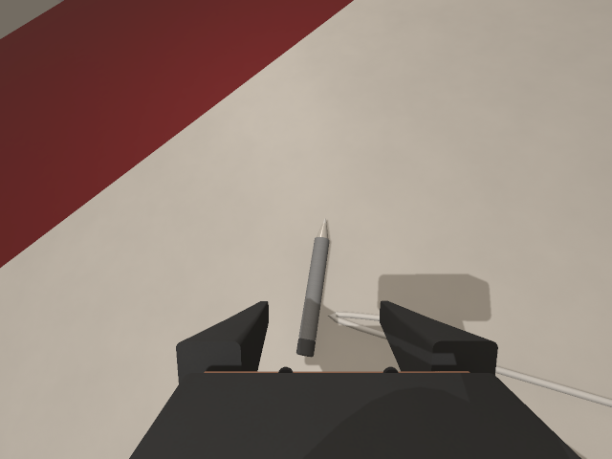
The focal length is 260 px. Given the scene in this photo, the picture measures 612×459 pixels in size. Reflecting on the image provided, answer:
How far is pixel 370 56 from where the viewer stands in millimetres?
366

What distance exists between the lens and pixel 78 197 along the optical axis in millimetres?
1505

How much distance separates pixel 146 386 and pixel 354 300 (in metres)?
0.207

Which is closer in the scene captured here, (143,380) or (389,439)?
(389,439)

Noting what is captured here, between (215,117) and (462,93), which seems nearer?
(462,93)

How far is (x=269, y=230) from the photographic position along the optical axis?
0.926 feet

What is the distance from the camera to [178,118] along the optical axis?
1.634 metres

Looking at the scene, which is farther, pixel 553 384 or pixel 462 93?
pixel 462 93

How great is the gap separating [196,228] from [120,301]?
0.111 metres

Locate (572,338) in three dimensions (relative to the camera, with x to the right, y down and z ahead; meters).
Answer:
(0.203, 0.083, 0.197)

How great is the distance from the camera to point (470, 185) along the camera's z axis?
261 millimetres

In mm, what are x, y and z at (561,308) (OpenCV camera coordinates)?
(203, 63, 206)

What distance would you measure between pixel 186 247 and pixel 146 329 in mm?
91

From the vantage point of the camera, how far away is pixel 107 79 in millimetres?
1973

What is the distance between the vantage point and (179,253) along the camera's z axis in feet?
0.956

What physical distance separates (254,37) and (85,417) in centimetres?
222.8

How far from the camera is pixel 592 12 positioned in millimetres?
325
